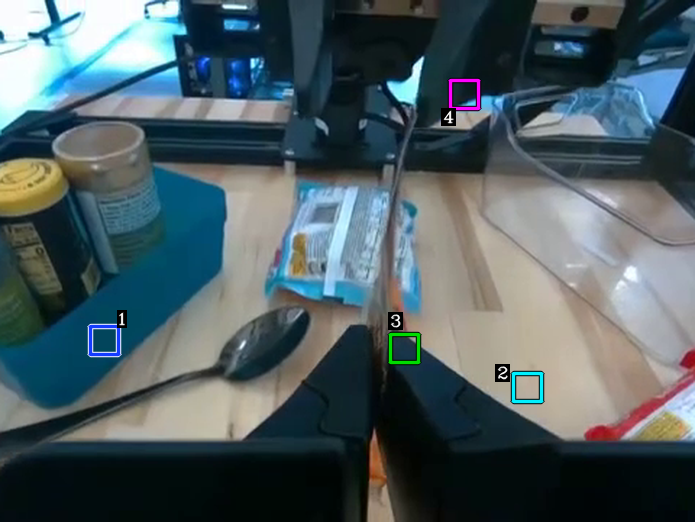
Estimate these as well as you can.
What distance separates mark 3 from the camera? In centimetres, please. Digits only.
8.9
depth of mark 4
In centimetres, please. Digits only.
17.1
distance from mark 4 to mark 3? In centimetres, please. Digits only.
11.6
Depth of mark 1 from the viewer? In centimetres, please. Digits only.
28.4
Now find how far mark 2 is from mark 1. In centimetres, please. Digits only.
27.3
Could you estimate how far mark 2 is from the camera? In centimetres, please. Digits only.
31.3
